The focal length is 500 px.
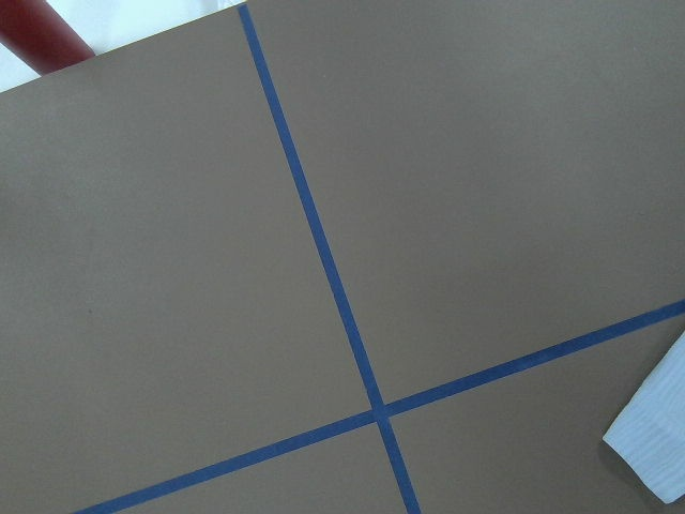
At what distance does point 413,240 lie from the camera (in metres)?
0.419

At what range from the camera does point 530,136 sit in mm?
428

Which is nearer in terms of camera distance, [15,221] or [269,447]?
[269,447]

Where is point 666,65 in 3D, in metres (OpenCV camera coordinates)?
(0.281, -0.169, 0.429)

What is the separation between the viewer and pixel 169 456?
0.402 metres

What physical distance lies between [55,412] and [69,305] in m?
0.090

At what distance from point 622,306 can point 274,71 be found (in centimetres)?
36.1

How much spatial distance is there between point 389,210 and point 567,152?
159 mm

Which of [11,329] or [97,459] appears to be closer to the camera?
[97,459]

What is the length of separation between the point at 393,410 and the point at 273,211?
0.638 ft

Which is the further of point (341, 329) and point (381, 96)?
point (381, 96)

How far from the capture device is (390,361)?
401mm

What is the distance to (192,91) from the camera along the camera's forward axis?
46.4cm

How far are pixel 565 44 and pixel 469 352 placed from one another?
286 mm

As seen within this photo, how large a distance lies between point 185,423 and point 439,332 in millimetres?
219

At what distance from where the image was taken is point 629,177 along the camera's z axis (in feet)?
1.357

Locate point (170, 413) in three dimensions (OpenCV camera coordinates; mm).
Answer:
(-141, 126, 408)

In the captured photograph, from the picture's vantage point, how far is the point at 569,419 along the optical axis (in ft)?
1.253

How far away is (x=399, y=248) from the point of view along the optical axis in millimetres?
418

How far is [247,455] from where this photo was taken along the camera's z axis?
1.302ft

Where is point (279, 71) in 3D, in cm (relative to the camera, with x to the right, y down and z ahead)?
(-5.8, -17.4, 46.0)
